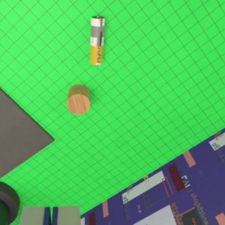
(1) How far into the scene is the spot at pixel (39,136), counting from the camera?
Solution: Looks like 358 millimetres.
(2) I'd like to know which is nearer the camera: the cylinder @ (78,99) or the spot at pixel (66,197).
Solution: That would be the cylinder @ (78,99).
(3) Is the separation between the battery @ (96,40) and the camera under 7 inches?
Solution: No
